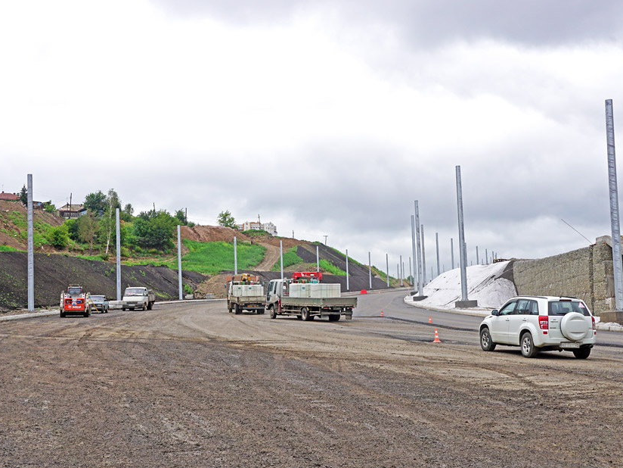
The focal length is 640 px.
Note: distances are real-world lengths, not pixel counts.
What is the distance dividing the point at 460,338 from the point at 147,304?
3681cm

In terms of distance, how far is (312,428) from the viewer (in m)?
8.28

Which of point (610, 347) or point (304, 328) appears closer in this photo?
point (610, 347)

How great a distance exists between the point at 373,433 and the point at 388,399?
2.46 meters

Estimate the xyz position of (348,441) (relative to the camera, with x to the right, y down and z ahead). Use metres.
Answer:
(0.44, 2.45, 7.54)

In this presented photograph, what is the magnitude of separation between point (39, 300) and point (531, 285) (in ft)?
138

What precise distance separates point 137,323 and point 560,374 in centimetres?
2414

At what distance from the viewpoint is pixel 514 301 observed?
17.7 m

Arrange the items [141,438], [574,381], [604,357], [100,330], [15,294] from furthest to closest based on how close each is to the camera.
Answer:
[15,294] > [100,330] > [604,357] > [574,381] > [141,438]

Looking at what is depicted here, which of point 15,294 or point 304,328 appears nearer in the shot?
point 304,328

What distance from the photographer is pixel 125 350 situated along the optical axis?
61.5ft

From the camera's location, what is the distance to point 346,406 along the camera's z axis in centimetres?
977

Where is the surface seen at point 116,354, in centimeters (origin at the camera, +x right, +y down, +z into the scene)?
(-530, 328, 1754)

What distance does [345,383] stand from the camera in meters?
12.1

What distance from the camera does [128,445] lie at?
7.51 meters

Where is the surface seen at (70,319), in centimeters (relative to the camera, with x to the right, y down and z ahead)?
(-1448, 513, 3899)

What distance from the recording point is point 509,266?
186ft

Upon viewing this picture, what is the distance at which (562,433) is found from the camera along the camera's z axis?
7.88 m

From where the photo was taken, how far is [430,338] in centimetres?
2290

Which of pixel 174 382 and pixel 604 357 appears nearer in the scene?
pixel 174 382

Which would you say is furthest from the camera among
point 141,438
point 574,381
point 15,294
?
point 15,294

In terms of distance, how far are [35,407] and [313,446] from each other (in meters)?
5.06

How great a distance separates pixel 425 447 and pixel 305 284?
29306 millimetres
